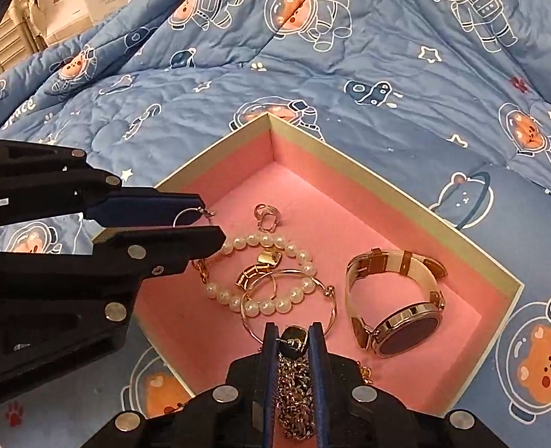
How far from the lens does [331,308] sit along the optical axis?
7.08 inches

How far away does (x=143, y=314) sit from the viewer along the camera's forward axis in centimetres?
17.7

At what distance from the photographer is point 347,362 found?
0.094 meters

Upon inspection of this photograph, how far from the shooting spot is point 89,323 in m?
0.078

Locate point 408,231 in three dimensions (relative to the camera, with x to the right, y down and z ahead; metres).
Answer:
(0.079, 0.003, 0.179)

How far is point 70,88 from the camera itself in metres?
0.384

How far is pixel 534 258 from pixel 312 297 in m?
0.154

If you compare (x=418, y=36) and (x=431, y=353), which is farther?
(x=418, y=36)

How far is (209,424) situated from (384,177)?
0.677 ft

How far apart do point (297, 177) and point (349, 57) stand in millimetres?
185

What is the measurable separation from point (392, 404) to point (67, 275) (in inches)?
4.03

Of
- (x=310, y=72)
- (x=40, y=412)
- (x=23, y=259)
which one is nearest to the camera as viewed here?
(x=23, y=259)

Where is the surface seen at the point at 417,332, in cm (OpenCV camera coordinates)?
(7.2, 5.4, 14.4)

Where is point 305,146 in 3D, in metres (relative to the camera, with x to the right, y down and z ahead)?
(0.020, -0.052, 0.210)

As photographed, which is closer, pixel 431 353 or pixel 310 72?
pixel 431 353

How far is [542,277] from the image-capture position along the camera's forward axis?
15.4 cm

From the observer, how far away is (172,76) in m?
0.370

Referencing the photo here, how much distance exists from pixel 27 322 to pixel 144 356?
0.116 m

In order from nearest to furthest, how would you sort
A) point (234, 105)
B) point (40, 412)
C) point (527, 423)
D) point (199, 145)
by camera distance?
point (527, 423), point (40, 412), point (199, 145), point (234, 105)

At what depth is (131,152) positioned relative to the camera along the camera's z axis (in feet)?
0.928

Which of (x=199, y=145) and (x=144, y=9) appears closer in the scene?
(x=199, y=145)

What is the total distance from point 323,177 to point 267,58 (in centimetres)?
21.6

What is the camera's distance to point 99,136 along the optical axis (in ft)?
1.036
